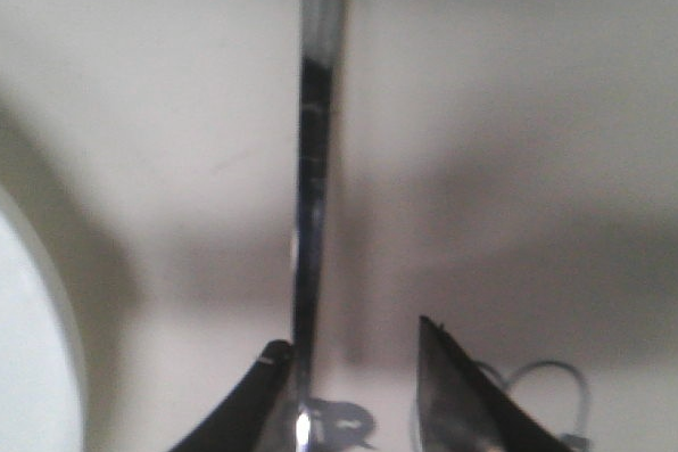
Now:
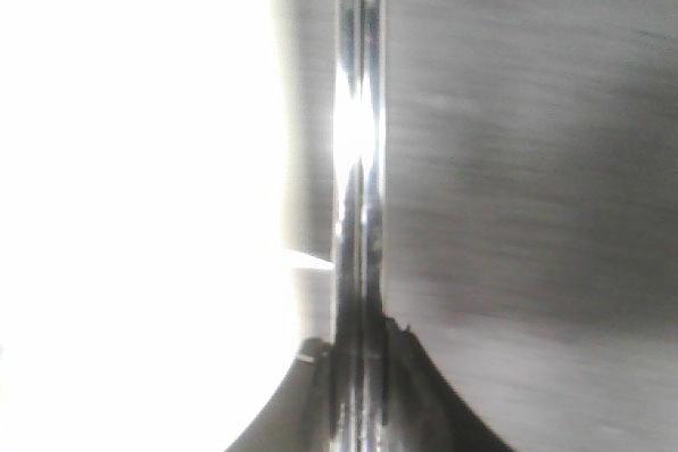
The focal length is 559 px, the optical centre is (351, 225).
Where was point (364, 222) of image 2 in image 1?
moved
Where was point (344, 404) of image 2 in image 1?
moved
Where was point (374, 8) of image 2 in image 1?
moved
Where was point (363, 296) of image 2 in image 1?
moved
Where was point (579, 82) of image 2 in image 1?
out of view
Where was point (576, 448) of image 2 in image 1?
out of view
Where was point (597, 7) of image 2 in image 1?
out of view
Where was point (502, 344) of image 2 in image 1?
out of view
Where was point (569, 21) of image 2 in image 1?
out of view
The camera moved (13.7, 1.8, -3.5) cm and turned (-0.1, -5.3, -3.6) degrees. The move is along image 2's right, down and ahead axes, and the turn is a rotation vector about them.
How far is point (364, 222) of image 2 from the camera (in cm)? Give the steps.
Same point in image 1: it moved, so can't triangulate
Estimated depth: about 10.3 cm
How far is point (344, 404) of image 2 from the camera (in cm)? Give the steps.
Same point in image 1: it moved, so can't triangulate
Estimated depth: about 10.7 cm
